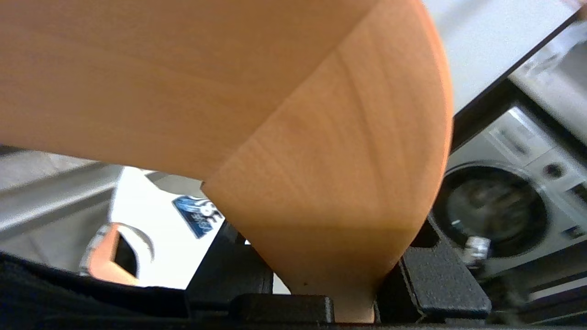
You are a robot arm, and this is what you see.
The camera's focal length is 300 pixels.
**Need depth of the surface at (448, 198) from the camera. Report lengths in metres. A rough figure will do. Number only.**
1.4

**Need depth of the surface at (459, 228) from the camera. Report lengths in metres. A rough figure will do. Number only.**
1.4

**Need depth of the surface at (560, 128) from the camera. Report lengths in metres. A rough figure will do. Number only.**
1.1

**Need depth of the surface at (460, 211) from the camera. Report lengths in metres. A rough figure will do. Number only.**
1.4

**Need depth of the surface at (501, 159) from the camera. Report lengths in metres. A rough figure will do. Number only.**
1.2

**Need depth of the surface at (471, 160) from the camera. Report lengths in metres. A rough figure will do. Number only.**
1.3

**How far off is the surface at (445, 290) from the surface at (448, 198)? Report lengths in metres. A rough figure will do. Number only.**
1.5

